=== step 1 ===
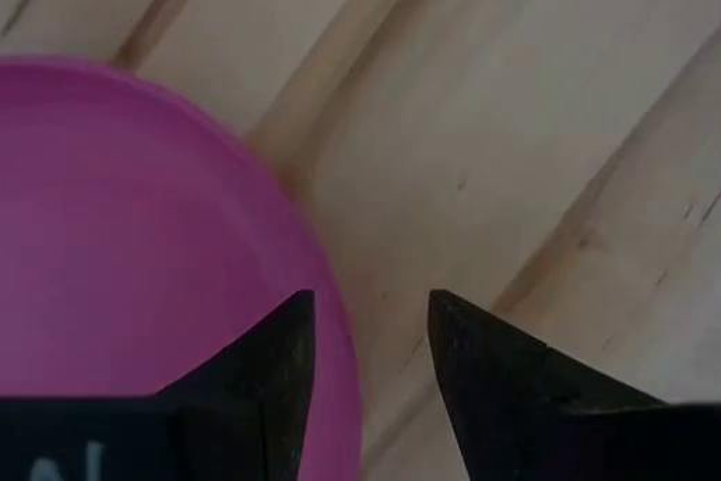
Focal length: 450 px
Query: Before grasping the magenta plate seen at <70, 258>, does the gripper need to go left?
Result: yes
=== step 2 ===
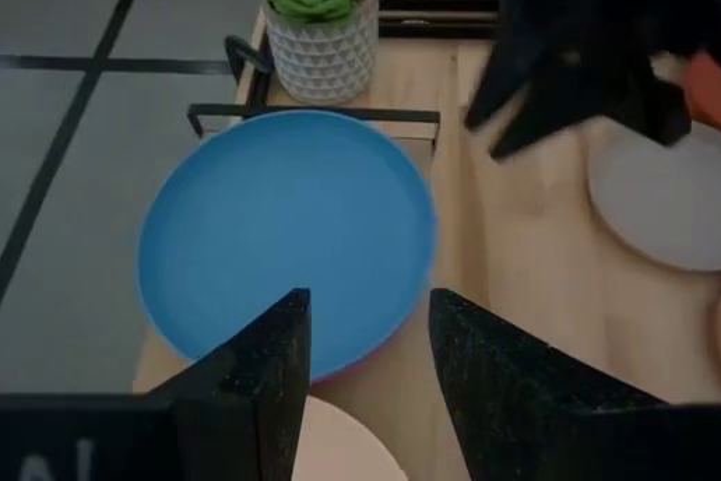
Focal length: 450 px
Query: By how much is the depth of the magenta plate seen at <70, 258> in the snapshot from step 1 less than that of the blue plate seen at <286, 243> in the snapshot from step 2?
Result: 169 millimeters
